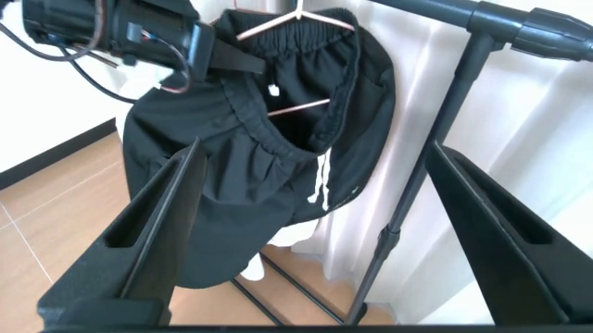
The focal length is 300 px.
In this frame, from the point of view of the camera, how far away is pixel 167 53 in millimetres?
326

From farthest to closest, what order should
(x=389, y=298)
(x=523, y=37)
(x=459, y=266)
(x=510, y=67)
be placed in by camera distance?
(x=389, y=298) → (x=459, y=266) → (x=510, y=67) → (x=523, y=37)

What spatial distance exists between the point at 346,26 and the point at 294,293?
1103 mm

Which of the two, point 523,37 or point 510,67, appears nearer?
point 523,37

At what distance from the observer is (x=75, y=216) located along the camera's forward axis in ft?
4.833

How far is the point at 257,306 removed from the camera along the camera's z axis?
121.8cm

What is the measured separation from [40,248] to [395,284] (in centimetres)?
157.4

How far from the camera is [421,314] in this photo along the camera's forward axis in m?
1.122

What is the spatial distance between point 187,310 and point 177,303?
0.164 feet

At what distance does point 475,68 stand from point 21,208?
6.526 feet

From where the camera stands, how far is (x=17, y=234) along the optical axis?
140.1 cm

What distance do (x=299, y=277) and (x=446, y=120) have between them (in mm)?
1047

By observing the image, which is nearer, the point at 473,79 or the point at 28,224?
the point at 473,79

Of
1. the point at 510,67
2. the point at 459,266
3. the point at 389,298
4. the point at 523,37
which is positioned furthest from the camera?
the point at 389,298

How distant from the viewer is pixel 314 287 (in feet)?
4.230

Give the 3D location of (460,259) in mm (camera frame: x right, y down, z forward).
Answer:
(464, 255, 812)

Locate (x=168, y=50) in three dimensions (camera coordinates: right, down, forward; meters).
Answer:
(-0.136, -0.128, 0.325)

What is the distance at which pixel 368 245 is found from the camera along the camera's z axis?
1.107 metres

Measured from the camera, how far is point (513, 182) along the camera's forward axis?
22.91 inches

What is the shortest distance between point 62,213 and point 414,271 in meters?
1.655

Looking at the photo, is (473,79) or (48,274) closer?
(473,79)

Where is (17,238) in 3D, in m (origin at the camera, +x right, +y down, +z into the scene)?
(-1.296, 0.335, 1.386)

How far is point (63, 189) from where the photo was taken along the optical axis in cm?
159.7
